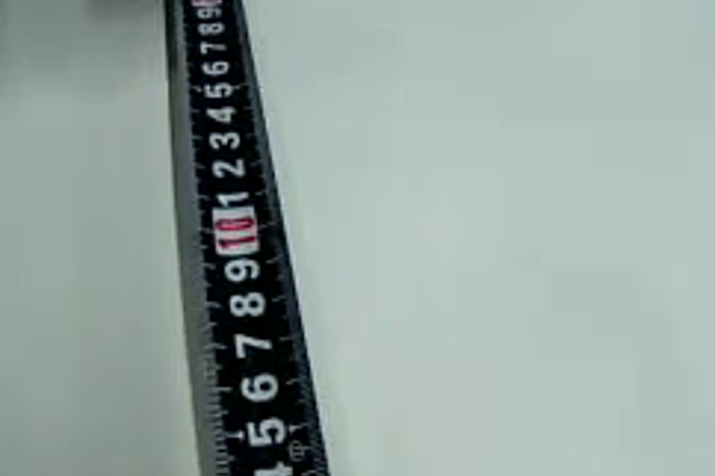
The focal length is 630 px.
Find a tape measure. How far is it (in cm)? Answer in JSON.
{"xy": [267, 462], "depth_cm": 12.7}
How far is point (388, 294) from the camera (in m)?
0.156
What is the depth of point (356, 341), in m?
0.151
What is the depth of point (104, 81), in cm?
18.6
